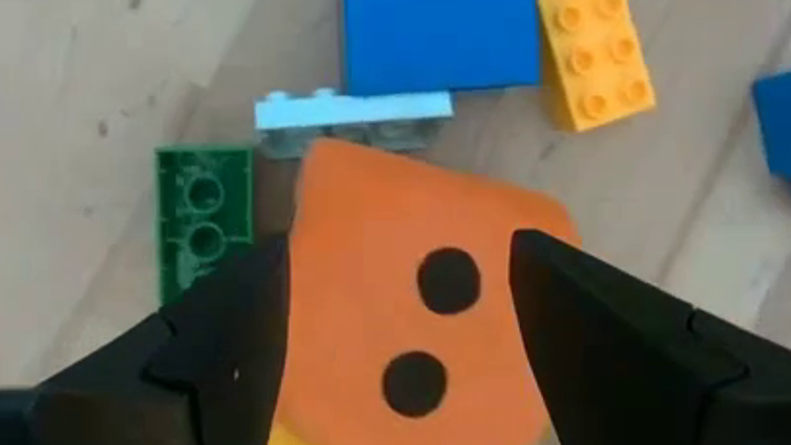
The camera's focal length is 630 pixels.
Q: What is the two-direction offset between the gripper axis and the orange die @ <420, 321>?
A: Right: 10 millimetres, down: 38 millimetres.
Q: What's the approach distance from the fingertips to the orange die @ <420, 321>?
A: ~33 millimetres.
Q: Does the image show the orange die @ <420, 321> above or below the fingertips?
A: Below.
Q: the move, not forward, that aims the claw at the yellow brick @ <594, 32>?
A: Right: 79 millimetres, up: 16 millimetres.
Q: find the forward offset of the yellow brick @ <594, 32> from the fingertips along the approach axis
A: ~122 millimetres.
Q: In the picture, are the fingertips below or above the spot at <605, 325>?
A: Above.
